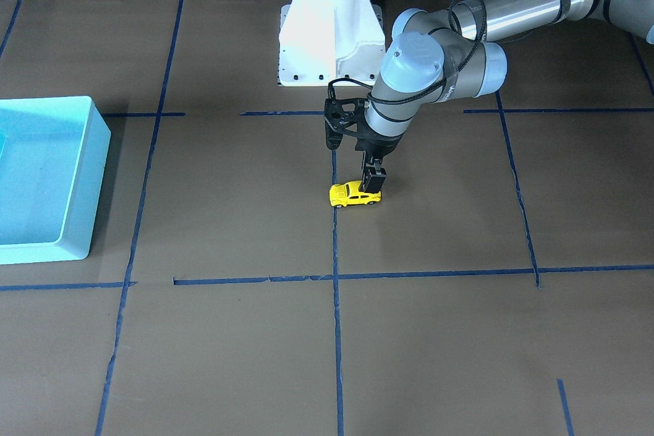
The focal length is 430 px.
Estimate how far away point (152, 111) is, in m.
0.97
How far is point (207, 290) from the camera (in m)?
0.81
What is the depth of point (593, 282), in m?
0.85
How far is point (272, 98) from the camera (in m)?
1.01
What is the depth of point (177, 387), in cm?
74.4
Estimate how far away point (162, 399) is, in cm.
73.0
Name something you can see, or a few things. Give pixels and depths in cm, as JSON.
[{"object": "turquoise plastic bin", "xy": [38, 167], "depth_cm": 89.6}]
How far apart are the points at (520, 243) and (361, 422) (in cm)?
46.8
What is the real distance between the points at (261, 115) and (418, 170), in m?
0.38
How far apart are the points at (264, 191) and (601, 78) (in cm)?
87.7
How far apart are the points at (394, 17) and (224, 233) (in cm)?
72.5
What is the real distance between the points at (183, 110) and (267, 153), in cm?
22.7
